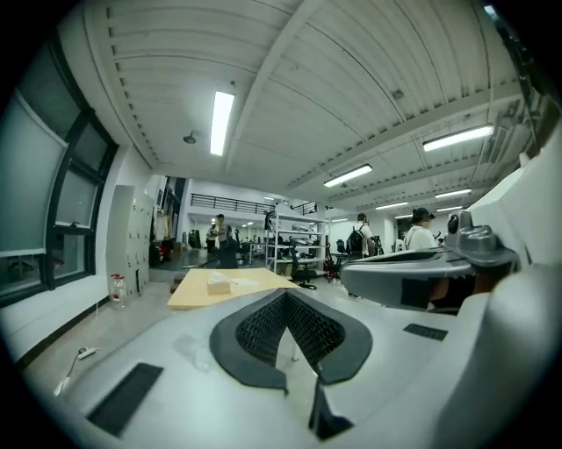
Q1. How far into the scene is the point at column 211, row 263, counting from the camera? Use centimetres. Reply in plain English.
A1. The camera sees the point at column 211, row 263 at a depth of 388.0 centimetres.

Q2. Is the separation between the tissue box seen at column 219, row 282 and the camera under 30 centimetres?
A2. no

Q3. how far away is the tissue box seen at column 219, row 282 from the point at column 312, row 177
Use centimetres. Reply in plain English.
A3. The Euclidean distance from the point at column 312, row 177 to the tissue box seen at column 219, row 282 measures 293.2 centimetres.

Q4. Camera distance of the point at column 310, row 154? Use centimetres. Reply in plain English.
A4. Relative to the camera, the point at column 310, row 154 sits at a depth of 239.4 centimetres.

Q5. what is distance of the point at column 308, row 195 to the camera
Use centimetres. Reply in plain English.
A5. The point at column 308, row 195 lies at roughly 440.7 centimetres from the camera.

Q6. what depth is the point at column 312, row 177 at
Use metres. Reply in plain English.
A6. The point at column 312, row 177 appears at a camera distance of 3.058 metres.

